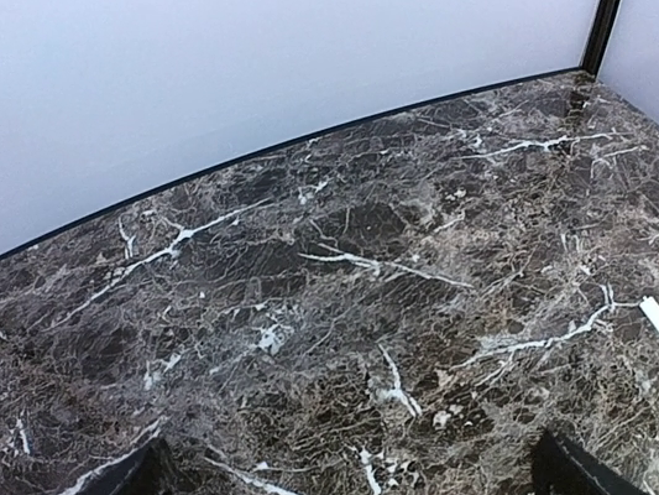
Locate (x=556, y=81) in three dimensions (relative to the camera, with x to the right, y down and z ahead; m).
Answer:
(0.397, -0.291, 0.630)

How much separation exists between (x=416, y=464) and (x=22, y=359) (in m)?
0.394

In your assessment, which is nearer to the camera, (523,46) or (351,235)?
(351,235)

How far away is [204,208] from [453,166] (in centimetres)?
29.8

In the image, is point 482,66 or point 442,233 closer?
point 442,233

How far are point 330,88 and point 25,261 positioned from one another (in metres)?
0.454

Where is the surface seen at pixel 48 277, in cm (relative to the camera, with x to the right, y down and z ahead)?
(-32.7, 3.6, 42.0)

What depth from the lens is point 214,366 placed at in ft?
1.147

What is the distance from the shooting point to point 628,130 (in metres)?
0.538

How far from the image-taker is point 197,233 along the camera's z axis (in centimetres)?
44.8

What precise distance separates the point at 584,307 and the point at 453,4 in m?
0.431

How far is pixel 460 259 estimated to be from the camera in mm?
406

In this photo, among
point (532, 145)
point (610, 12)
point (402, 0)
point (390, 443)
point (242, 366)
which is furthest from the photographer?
point (610, 12)

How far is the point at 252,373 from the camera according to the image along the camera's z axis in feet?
1.133

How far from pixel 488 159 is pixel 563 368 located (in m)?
0.279

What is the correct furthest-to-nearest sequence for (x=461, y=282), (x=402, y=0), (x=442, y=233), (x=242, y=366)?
(x=402, y=0)
(x=442, y=233)
(x=461, y=282)
(x=242, y=366)

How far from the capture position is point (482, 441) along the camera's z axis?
29.4cm

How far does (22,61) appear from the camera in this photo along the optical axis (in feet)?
1.094

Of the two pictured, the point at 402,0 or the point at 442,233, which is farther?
the point at 402,0

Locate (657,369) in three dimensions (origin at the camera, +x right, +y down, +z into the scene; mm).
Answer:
(310, 118, 308)

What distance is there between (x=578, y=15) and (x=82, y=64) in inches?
31.33

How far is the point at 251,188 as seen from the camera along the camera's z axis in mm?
486

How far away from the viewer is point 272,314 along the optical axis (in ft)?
1.247
